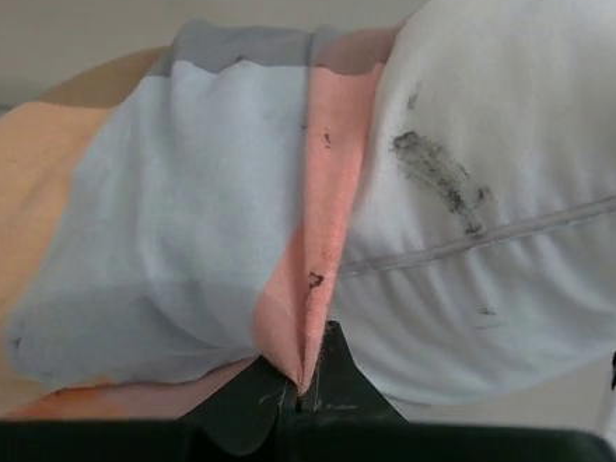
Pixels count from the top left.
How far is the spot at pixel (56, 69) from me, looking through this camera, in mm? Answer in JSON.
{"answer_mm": 681}
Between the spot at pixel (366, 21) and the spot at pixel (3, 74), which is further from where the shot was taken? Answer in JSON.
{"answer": "spot at pixel (366, 21)"}
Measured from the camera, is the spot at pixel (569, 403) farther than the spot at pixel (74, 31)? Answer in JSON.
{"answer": true}
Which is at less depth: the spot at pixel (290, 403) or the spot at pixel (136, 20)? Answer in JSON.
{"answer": "spot at pixel (290, 403)"}
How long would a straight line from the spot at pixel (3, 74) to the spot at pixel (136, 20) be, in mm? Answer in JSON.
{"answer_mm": 164}
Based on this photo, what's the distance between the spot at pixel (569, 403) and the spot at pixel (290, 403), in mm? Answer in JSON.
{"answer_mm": 896}
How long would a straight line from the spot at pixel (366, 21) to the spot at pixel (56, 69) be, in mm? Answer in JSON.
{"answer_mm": 466}
